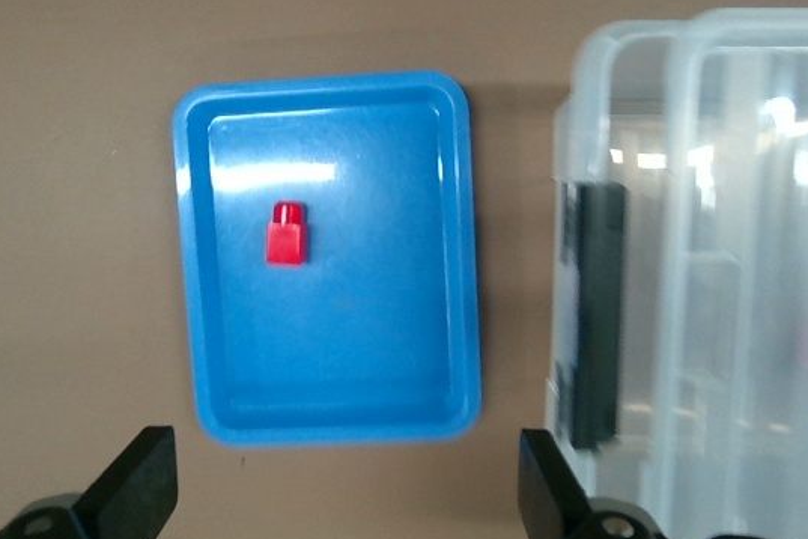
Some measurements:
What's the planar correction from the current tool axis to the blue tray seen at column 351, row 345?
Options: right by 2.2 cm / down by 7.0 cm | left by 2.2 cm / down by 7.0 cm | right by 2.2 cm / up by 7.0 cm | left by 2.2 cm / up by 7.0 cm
left by 2.2 cm / down by 7.0 cm
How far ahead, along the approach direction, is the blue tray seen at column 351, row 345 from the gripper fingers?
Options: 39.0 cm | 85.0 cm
39.0 cm
